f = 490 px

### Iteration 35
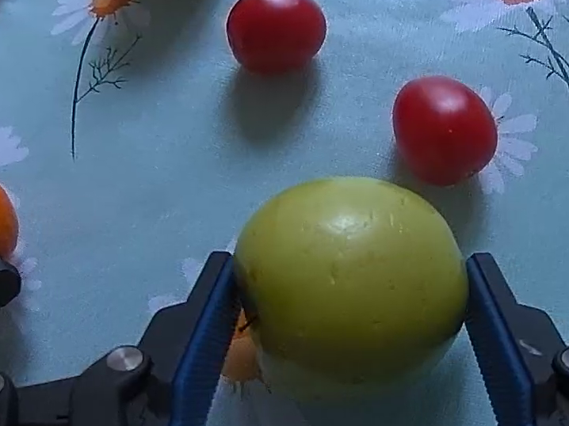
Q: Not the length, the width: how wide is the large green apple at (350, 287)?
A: 51 mm

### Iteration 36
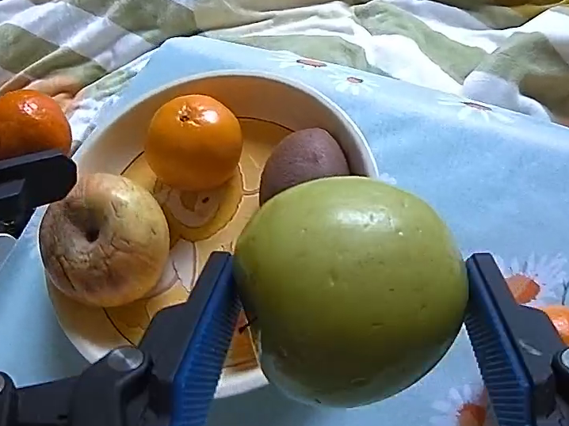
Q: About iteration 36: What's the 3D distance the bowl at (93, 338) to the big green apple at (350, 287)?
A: 202 mm
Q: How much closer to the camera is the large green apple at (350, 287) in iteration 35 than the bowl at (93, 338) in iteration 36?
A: 127 mm
